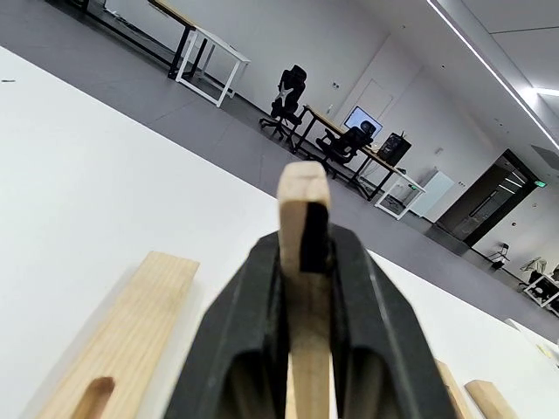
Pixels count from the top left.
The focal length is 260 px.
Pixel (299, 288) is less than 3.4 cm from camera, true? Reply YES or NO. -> NO.
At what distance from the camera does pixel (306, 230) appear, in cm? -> It's about 6.4 cm away.
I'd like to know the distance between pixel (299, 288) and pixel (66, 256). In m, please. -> Best guess: 0.208 m.
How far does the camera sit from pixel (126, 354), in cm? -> That's 15.8 cm.
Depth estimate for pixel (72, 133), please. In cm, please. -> Maybe 30.3 cm.
